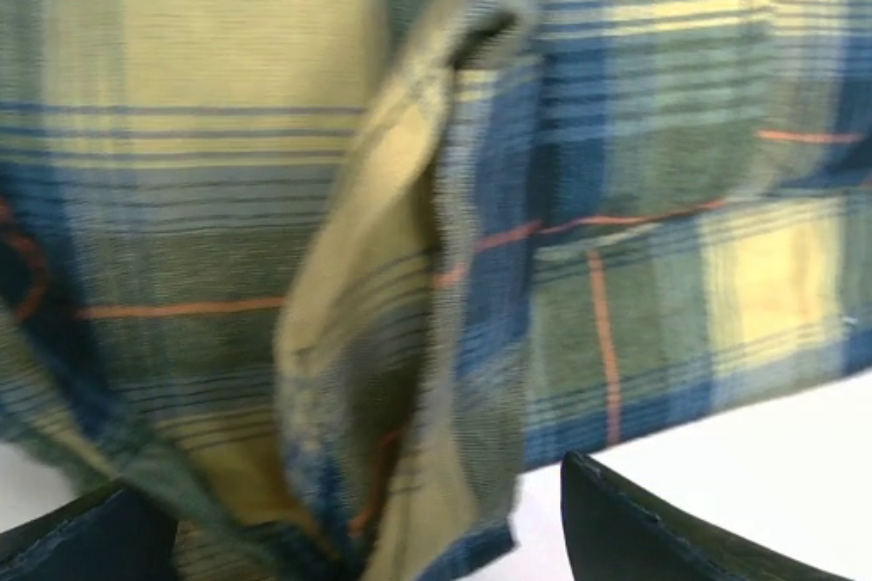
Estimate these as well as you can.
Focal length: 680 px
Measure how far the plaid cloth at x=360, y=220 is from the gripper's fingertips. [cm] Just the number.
6.9
